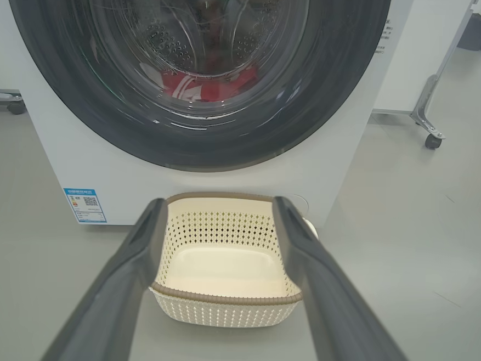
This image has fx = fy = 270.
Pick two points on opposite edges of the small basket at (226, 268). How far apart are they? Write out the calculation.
Physical size ≈ 21.6 cm
Edge pixels: (224, 326), (229, 193)
Size in the image = sqrt((229 - 224)^2 + (326 - 193)^2) = 133 px
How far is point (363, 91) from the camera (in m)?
0.381
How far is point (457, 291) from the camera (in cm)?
50.3
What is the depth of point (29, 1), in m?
0.289
